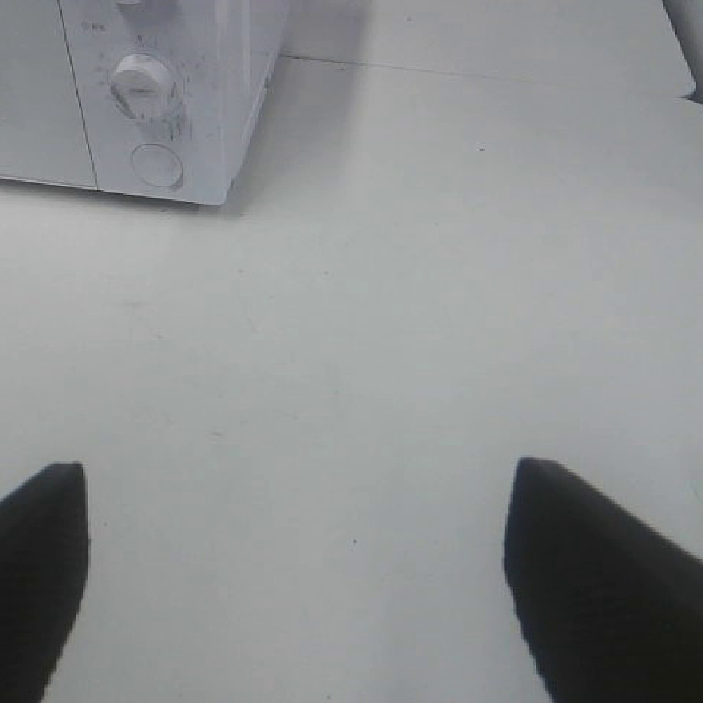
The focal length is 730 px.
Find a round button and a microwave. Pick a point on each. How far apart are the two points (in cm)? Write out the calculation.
Round button: pixel (157, 164), depth ≈ 50.0 cm
Microwave: pixel (114, 95), depth ≈ 44.5 cm
Gap in the image plane ≈ 3.3 cm
Depth gap = 50.0 − 44.5 = 5.5 cm
Total distance = √(gap in the image plane² + depth gap²) = √(3.3² + 5.5²) = 6.4 cm
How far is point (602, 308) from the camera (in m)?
0.492
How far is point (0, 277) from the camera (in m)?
0.489
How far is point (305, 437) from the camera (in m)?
0.415
